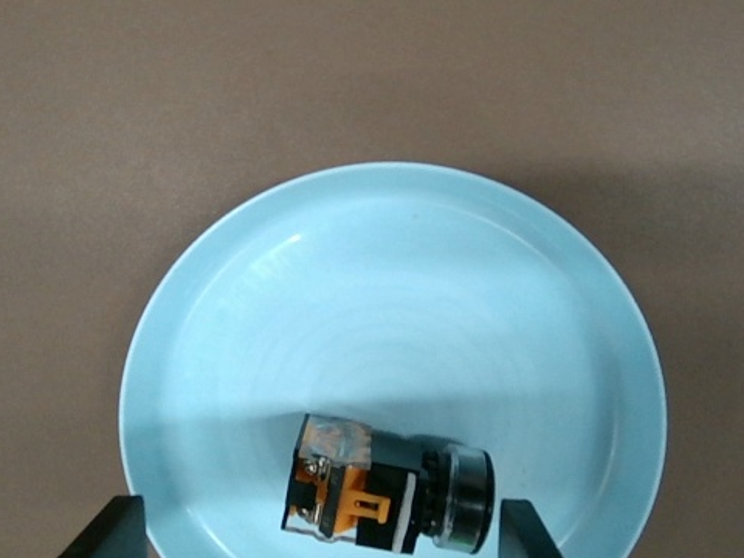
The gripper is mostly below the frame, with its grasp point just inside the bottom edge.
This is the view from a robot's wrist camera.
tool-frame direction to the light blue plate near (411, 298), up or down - up
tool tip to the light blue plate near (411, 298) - 8.5 cm
